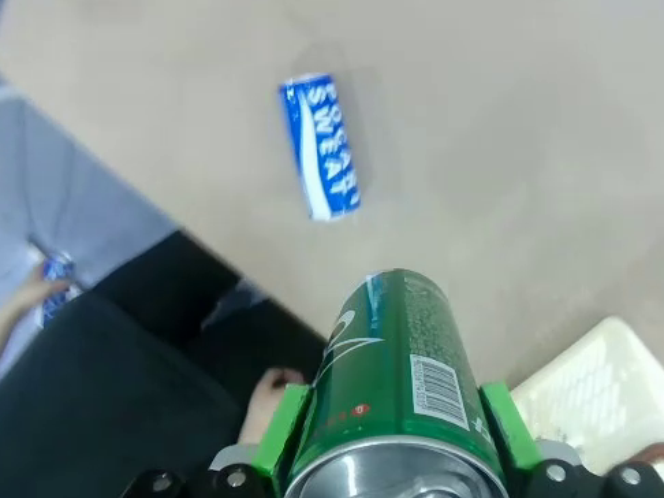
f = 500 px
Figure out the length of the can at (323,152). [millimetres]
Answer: approx. 130 mm
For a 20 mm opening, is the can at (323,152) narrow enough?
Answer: no
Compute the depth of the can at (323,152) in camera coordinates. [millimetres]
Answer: approx. 429 mm
